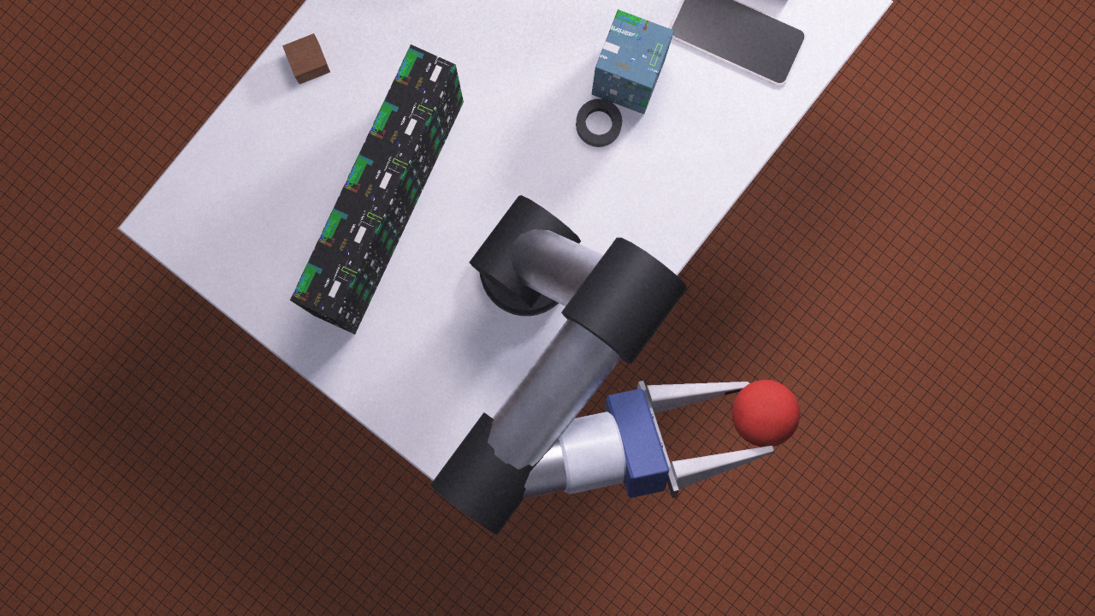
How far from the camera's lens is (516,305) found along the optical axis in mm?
1897

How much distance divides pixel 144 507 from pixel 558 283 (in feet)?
3.962

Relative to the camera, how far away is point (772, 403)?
165.0 centimetres

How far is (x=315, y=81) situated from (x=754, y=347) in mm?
955

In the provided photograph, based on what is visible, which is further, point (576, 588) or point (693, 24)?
point (576, 588)

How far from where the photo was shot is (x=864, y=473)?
2598 mm

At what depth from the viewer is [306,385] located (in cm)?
260.8

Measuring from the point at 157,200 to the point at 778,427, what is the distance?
79.0 cm

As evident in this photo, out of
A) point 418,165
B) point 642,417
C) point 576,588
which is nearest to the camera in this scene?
point 642,417

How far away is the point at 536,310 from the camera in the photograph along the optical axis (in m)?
1.898

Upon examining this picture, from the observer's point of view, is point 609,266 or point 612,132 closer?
point 609,266

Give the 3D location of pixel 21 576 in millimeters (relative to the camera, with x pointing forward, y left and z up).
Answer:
(2578, 824, -420)

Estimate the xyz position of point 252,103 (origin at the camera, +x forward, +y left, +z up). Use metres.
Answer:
(1.953, 0.350, 0.243)

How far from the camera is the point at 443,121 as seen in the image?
186.3 cm

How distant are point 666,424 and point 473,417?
0.740 meters

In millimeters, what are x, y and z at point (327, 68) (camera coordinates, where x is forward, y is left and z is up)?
(1934, 259, 282)

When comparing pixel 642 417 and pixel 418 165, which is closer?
pixel 642 417

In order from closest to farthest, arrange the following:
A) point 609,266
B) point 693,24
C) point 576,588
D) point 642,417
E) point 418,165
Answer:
point 609,266
point 642,417
point 418,165
point 693,24
point 576,588

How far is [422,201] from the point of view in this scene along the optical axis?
6.374 feet

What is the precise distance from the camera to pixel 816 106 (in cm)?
265.3

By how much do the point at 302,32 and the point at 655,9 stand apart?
42.2cm

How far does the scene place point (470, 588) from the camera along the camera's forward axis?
2579mm

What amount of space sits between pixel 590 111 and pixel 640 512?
0.861 metres
